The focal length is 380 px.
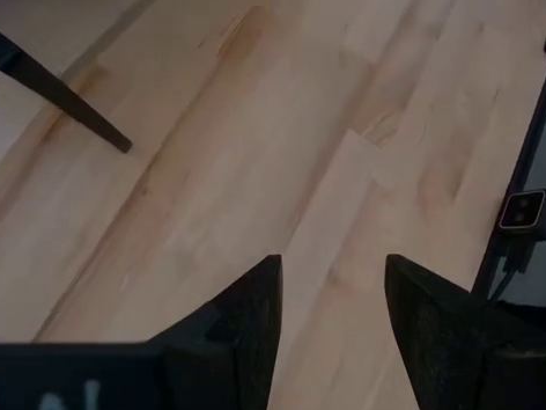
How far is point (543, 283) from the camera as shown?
4.569 feet

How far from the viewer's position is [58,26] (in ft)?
0.59

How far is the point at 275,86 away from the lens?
0.36 m

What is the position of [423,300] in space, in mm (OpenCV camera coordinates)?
(32, 20, 77)

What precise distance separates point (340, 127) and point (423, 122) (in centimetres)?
9.9

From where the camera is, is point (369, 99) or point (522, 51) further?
point (522, 51)

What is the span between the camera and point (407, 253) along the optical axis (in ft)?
1.21

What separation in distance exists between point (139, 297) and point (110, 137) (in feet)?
0.41

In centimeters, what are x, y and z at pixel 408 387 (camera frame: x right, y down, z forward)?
(13.1, 17.5, 34.7)

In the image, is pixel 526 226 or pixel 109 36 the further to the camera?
pixel 526 226

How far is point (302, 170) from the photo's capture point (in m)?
0.35

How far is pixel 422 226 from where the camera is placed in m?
0.38

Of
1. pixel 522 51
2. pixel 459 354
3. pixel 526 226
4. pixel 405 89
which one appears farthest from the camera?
pixel 522 51

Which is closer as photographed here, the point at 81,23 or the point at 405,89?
the point at 81,23

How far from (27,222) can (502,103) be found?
49.4cm

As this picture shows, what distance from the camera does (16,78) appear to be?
156 millimetres

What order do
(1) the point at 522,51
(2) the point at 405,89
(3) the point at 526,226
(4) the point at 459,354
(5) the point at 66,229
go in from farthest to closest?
1. (1) the point at 522,51
2. (2) the point at 405,89
3. (3) the point at 526,226
4. (5) the point at 66,229
5. (4) the point at 459,354

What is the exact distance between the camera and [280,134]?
0.35 meters

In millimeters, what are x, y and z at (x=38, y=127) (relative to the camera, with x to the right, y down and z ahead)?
(-184, -61, 310)

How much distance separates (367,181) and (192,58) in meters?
0.20

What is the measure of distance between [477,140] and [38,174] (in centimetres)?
42.8

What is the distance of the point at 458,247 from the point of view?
382 mm
